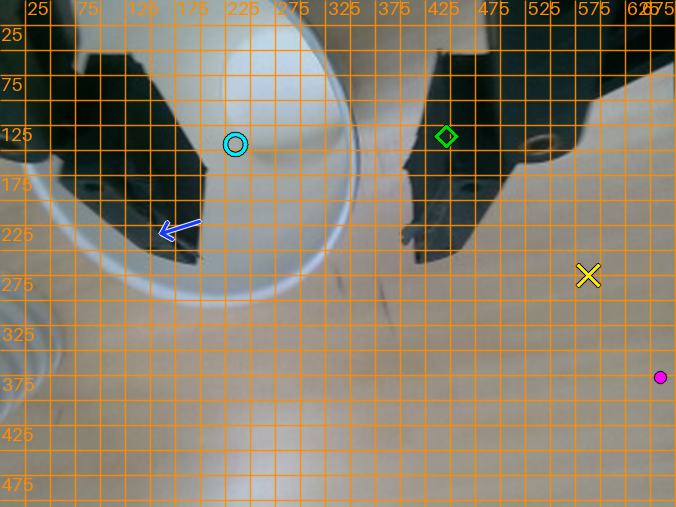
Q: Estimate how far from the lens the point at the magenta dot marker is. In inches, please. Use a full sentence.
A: In this image, the depth of the point at the magenta dot marker is roughly 9.7 in.
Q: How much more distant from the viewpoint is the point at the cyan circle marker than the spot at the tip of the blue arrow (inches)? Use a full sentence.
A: The additional distance from the camera to the point at the cyan circle marker, beyond the spot at the tip of the blue arrow, is 5.2 in.
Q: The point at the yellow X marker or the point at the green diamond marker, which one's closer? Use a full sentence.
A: Checking the point at the green diamond marker against the point at the yellow X marker, the one with less depth is the point at the green diamond marker.
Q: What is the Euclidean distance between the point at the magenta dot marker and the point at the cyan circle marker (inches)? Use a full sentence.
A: The distance separating the point at the magenta dot marker and the point at the cyan circle marker is roughly 10.2 in.
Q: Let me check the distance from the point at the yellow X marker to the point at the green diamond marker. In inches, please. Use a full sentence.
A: The point at the yellow X marker and the point at the green diamond marker sit about 7.6 in from each other.
